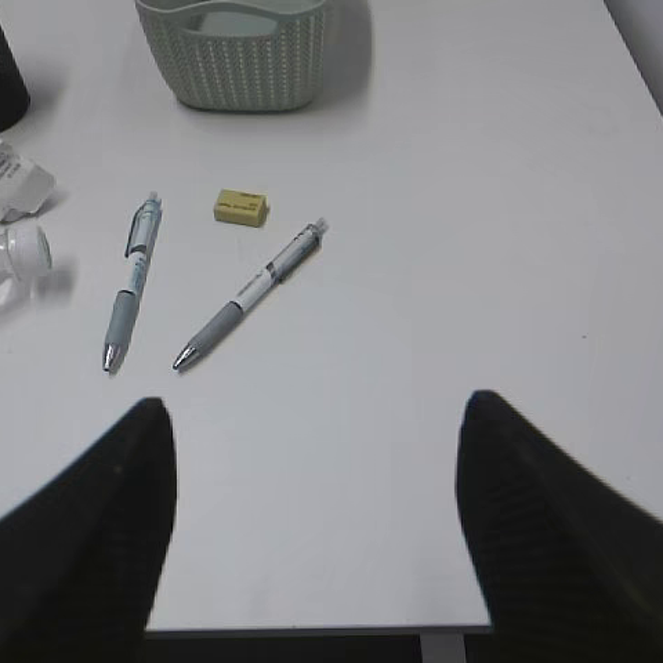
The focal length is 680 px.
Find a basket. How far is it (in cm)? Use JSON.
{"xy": [229, 55], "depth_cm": 49.1}
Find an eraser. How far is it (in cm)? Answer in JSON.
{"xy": [242, 207], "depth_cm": 46.2}
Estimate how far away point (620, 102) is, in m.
0.540
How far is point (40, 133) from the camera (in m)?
0.527
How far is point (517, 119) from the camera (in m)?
0.531
